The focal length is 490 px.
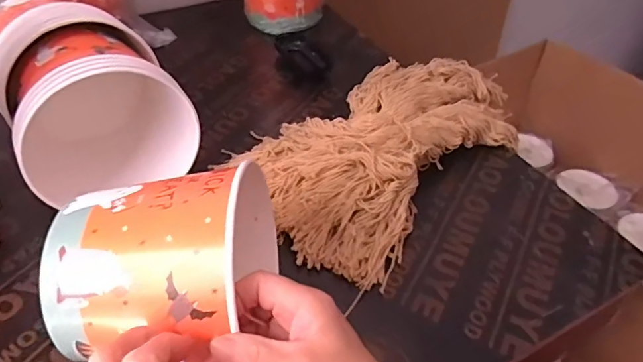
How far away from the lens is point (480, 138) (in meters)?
0.608

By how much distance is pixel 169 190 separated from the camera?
347 millimetres

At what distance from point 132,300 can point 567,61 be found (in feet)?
3.524

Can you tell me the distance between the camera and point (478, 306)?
17.94 inches

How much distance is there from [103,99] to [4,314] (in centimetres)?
29.2

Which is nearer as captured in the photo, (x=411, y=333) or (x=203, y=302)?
(x=203, y=302)

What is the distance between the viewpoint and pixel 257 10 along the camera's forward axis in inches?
32.56

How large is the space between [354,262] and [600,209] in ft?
2.661

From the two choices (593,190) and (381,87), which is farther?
(593,190)

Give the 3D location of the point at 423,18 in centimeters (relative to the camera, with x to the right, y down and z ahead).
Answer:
(33.3, -53.0, 161.0)

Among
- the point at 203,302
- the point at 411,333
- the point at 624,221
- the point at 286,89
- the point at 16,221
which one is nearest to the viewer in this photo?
the point at 203,302

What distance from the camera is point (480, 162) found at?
60.0 cm

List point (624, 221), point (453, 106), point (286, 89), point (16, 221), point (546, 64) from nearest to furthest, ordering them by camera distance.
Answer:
1. point (16, 221)
2. point (453, 106)
3. point (286, 89)
4. point (624, 221)
5. point (546, 64)

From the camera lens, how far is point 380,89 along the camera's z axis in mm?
615

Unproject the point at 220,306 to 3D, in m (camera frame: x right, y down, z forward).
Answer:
(-0.063, 0.078, 0.307)

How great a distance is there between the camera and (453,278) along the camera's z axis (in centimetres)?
47.3

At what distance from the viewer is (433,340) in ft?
1.401

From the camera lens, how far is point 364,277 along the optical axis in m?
0.468

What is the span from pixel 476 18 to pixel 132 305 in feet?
4.671

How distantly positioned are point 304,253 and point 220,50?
0.445 metres

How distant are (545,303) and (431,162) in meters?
0.206

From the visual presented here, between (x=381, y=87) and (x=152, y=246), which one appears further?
(x=381, y=87)

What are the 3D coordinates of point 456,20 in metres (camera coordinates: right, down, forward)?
(0.421, -0.501, 1.535)
